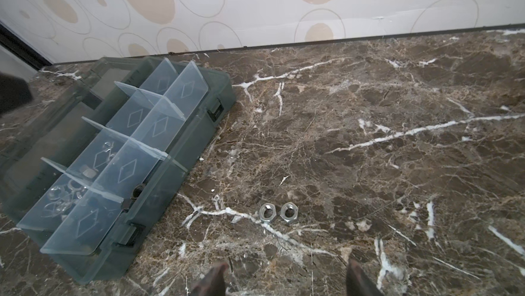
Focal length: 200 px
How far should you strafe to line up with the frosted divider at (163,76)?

Around 21.4 centimeters left.

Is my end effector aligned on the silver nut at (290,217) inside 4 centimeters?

no

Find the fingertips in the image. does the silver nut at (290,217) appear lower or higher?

The silver nut at (290,217) is higher in the image.

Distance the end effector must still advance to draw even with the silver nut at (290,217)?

Estimated 12.5 centimeters.

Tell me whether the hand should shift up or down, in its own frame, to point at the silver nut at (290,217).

You'd move down.

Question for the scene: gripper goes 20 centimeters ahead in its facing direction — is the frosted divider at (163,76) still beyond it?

yes

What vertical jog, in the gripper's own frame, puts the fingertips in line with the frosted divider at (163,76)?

The gripper should go 5.7 centimeters up.

